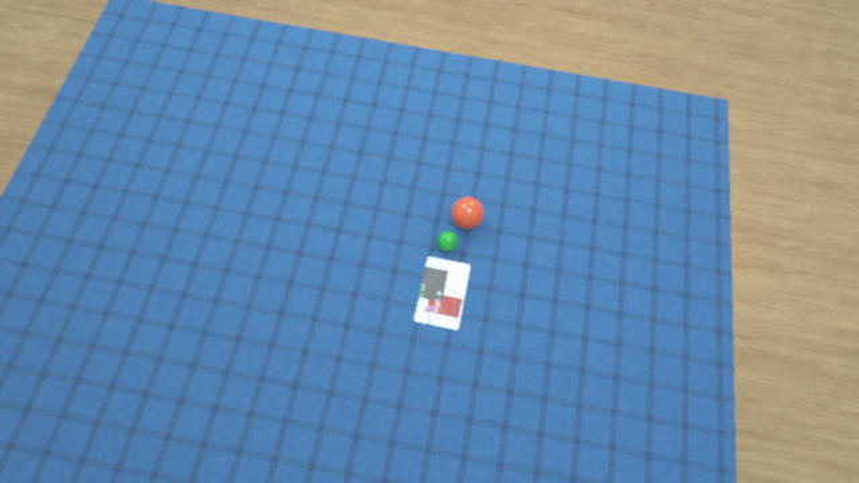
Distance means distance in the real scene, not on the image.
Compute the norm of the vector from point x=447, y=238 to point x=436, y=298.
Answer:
roughly 3.0 in
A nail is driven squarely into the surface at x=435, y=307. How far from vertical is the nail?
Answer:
roughly 0°
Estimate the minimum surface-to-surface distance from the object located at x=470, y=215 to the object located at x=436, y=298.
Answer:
roughly 1.8 in
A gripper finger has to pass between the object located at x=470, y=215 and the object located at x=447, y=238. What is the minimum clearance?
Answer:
roughly 0.5 in
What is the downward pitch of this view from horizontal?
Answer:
roughly 65°
